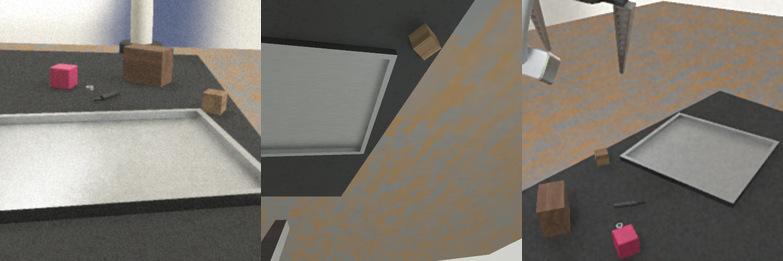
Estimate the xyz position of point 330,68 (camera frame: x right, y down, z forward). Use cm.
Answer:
(-7.6, -7.7, 37.8)

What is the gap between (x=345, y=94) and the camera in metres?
0.420

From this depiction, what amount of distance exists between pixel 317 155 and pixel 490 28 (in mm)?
1085

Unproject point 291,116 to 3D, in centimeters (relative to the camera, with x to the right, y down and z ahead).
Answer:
(-14.3, -2.0, 43.5)

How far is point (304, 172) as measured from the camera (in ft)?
1.870

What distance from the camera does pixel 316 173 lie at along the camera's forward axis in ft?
1.910

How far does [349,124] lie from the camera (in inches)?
18.71

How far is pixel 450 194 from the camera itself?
2.822 meters

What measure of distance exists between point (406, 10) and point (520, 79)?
1.489 m

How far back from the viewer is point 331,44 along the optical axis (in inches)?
13.77

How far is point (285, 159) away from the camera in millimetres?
524

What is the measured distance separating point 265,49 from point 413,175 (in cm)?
208.0

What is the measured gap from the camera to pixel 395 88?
0.435 metres

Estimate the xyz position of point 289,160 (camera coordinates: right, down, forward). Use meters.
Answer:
(-0.178, 0.053, 0.529)

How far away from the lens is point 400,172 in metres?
2.250
